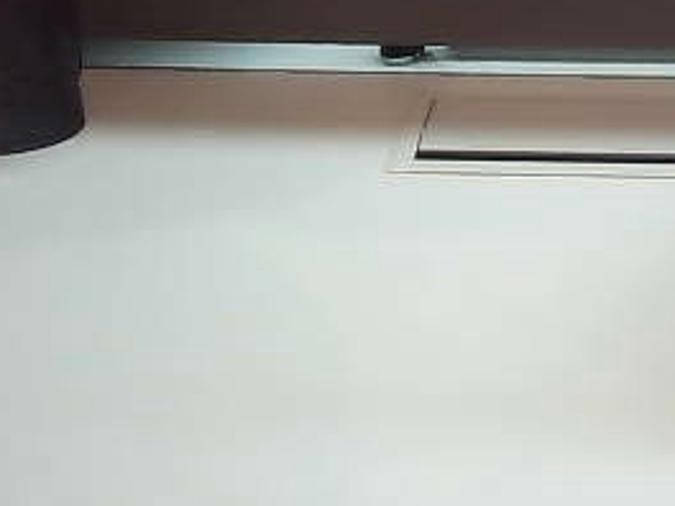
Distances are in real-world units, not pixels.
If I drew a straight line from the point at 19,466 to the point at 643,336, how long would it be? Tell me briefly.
Just about 22.3 centimetres.

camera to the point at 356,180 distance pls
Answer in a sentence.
I'd say 58.2 centimetres.

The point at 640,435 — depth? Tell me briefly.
37.7 centimetres.

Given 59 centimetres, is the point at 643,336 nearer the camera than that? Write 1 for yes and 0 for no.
1

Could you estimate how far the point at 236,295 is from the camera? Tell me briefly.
Maybe 48.7 centimetres.

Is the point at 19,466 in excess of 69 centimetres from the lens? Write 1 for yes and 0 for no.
0

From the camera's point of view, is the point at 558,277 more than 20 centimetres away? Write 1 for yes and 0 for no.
1

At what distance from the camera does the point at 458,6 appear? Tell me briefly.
Maybe 68.9 centimetres.

